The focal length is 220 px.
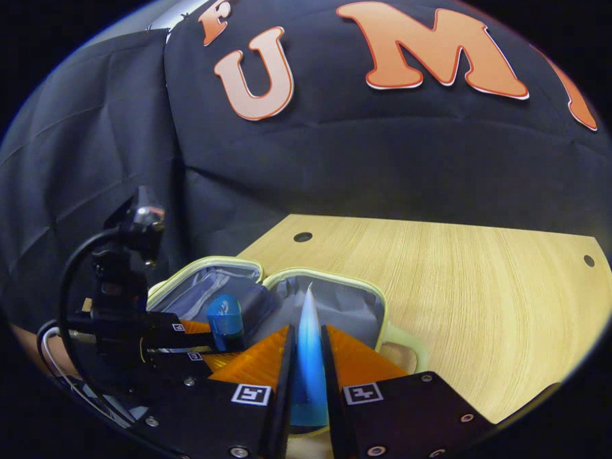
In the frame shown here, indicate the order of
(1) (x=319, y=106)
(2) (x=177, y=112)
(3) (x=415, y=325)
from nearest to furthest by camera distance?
1. (3) (x=415, y=325)
2. (1) (x=319, y=106)
3. (2) (x=177, y=112)

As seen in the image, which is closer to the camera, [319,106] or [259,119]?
[319,106]

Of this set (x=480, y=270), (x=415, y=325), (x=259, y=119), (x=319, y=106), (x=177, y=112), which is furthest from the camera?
(x=177, y=112)

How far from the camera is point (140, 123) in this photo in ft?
1.911

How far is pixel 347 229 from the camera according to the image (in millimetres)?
628

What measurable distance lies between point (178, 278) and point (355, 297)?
0.402 m

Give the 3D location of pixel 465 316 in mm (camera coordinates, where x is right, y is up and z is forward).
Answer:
(275, -167, 272)

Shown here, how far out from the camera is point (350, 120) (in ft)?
1.443

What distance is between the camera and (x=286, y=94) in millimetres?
458

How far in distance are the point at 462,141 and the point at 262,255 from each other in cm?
60.2

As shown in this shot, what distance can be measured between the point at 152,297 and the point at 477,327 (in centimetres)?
66.5

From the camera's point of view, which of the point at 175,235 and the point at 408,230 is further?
the point at 175,235

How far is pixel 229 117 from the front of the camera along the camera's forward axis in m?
0.586

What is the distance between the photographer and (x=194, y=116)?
0.643 m

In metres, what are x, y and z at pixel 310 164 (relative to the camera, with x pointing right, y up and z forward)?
(0.011, 0.204, 0.581)

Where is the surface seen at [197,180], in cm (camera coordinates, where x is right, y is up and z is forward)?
(-44.1, 23.0, 79.7)

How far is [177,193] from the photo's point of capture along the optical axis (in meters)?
0.788

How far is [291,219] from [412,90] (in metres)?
0.595

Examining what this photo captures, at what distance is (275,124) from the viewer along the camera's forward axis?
1.752 feet

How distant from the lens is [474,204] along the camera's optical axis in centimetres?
41.8

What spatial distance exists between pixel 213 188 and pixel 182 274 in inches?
18.44

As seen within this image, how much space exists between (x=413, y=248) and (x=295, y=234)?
0.348 metres
